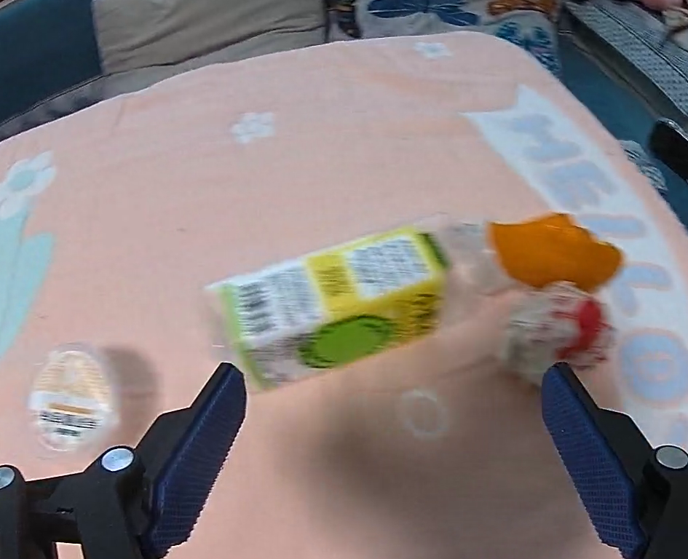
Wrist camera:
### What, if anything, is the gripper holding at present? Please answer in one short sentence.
The gripper is not holding anything.

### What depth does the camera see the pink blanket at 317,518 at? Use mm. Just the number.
193

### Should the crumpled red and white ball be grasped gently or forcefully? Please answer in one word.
Gently

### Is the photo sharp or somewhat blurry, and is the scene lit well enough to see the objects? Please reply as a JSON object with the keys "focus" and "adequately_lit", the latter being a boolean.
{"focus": "somewhat blurry", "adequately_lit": true}

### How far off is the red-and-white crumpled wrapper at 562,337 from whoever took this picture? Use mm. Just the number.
193

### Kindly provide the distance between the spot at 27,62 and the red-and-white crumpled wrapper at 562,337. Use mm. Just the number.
1360

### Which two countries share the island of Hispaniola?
Haiti and the Dominican Republic

